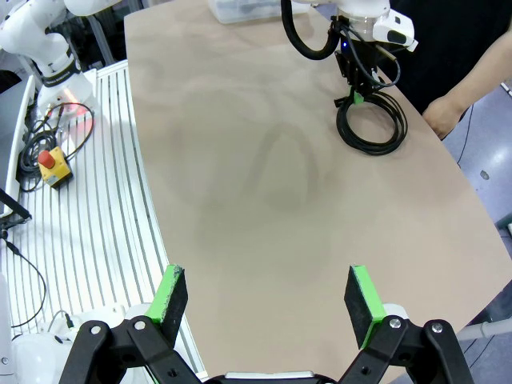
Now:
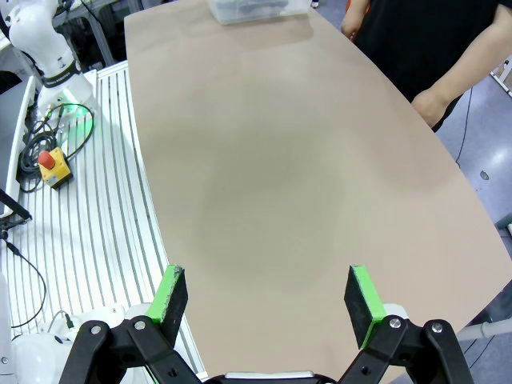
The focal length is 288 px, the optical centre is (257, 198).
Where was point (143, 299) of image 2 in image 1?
[143, 299]
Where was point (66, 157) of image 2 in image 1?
[66, 156]
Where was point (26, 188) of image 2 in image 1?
[26, 187]
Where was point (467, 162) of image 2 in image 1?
[467, 161]
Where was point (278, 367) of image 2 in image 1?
[278, 367]
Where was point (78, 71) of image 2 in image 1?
[78, 70]
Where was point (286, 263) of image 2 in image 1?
[286, 263]
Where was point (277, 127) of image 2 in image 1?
[277, 127]
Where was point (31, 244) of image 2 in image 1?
[31, 243]
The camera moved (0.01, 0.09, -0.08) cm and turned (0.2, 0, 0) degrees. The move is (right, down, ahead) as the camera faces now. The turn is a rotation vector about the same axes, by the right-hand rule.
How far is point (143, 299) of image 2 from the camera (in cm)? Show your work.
Same point in image 1: (143, 299)
Lens distortion: too large to triangulate
Depth by eye ~ 53.2 cm
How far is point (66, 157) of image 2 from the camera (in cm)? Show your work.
Same point in image 1: (66, 156)
Lens distortion: too large to triangulate
Depth by eye ~ 69.0 cm
